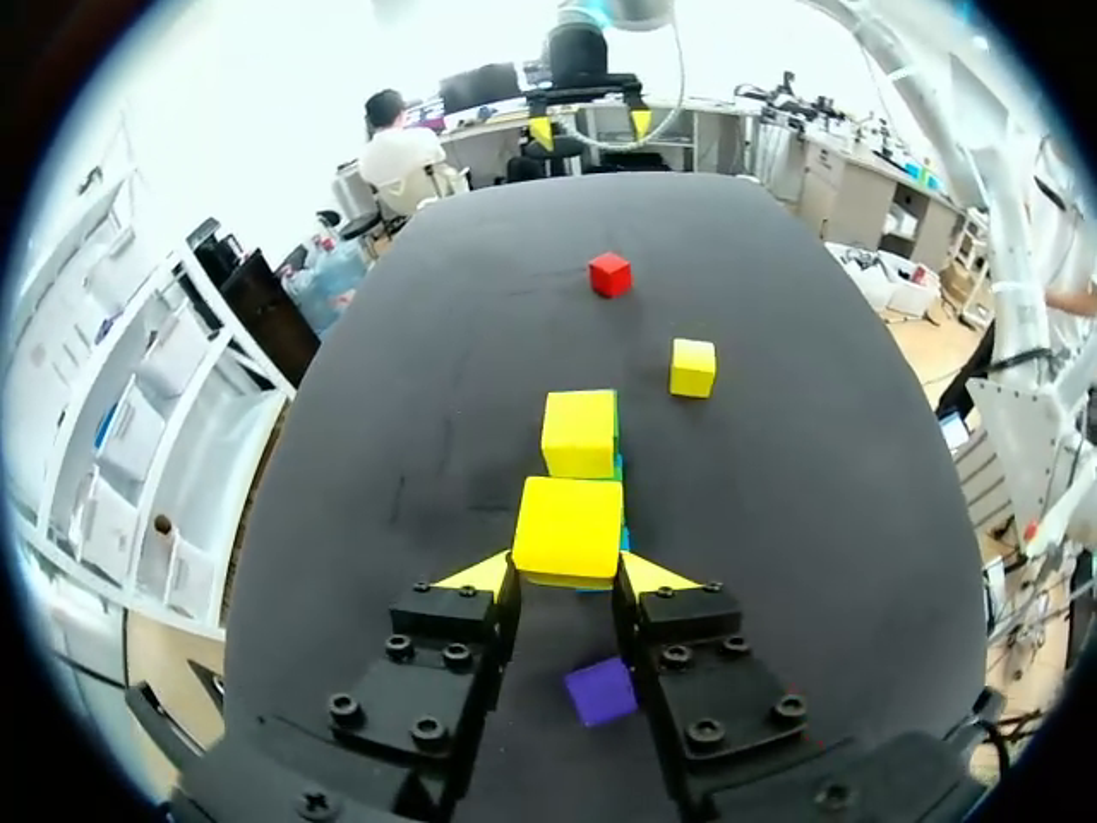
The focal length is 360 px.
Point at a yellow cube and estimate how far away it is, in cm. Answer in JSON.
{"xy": [569, 518], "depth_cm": 10.9}
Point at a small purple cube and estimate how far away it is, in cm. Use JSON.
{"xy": [600, 690], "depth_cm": 13.8}
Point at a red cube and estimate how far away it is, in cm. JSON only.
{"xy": [611, 273], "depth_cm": 31.9}
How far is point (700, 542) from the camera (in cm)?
20.3
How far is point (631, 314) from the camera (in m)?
0.326
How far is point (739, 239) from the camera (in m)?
0.397
